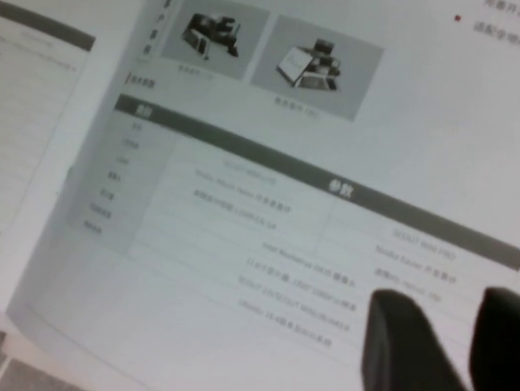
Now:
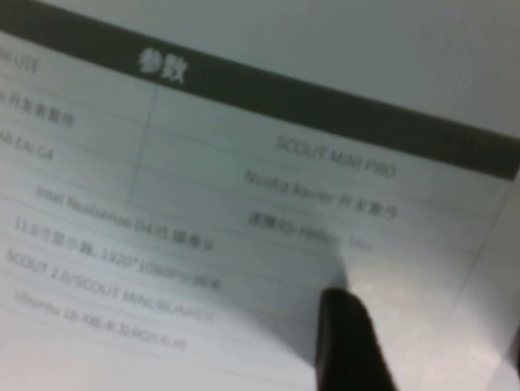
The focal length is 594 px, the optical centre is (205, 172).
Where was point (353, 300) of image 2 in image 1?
on the gripper
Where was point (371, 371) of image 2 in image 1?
on the gripper
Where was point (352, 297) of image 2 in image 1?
on the gripper
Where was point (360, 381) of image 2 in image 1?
on the gripper
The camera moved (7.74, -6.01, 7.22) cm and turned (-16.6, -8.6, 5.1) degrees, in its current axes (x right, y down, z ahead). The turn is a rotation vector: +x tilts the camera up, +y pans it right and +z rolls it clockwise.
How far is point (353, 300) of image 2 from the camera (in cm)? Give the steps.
Match in image 1: it moves with the camera, so can't triangulate
Estimated depth ≈ 10.8 cm
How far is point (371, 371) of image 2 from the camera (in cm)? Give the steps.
Match in image 1: it moves with the camera, so can't triangulate
Estimated depth ≈ 8.6 cm
